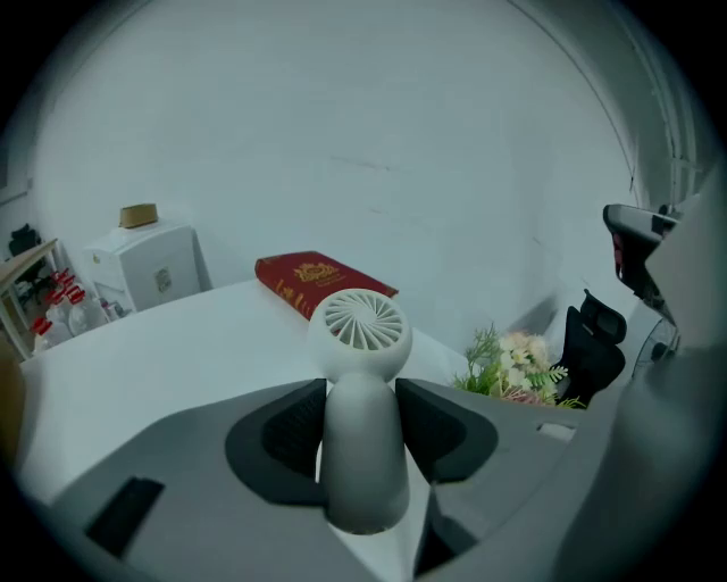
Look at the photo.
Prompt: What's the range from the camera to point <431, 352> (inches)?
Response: Maybe 11.8 inches.

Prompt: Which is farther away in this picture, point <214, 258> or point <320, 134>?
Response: Point <214, 258>.

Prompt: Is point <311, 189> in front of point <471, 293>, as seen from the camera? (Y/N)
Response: Y

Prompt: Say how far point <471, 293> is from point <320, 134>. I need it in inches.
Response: Around 30.1 inches.

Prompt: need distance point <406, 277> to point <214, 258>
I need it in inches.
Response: I get 27.4 inches.

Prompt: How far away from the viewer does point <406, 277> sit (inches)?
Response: Around 23.1 inches.

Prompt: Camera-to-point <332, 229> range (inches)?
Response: It's 19.3 inches away.

